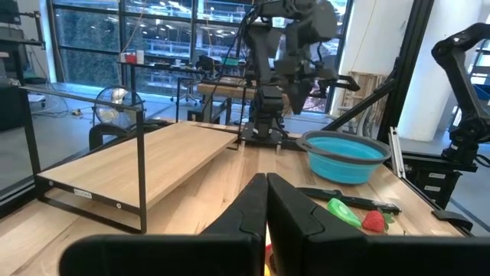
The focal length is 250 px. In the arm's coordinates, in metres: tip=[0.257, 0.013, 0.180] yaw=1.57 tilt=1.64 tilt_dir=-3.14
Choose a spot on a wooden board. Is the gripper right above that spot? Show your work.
Wooden board: pixel (101, 173)
Spot straight below the gripper: below the image
Error right in the image ≈ -0.243 m
Error up in the image ≈ 0.287 m
Image right, in the arm's axes = (cos(yaw), sin(yaw)) = (cos(1.57), sin(1.57)) = (0.001, 1.000)
Image up, in the arm's axes = (-sin(yaw), cos(yaw)) = (-1.000, 0.001)
Move = error right · image right + error up · image up = -0.243 · (0.001, 1.000) + 0.287 · (-1.000, 0.001) = (-0.287, -0.243) m
Goal = tip + move = (0.257, 0.013) + (-0.287, -0.243) = (-0.030, -0.230) m
Length of the move = √((-0.287)² + (-0.243)²) = 0.376 m
Lined up (within 0.02 m)? 0.376 ≥ 0.02, so no
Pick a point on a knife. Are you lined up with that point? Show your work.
Knife: pixel (324, 195)
Spot straight below the gripper: below the image
Error right in the image ≈ 0.164 m
Error up in the image ≈ 0.348 m
Image right, in the arm's axes = (cos(yaw), sin(yaw)) = (cos(1.57), sin(1.57)) = (0.001, 1.000)
Image up, in the arm's axes = (-sin(yaw), cos(yaw)) = (-1.000, 0.001)
Move = error right · image right + error up · image up = 0.164 · (0.001, 1.000) + 0.348 · (-1.000, 0.001) = (-0.348, 0.164) m
Goal = tip + move = (0.257, 0.013) + (-0.348, 0.164) = (-0.091, 0.177) m
Length of the move = √((-0.348)² + 0.164²) = 0.385 m
Lined up (within 0.02 m)? 0.385 ≥ 0.02, so no
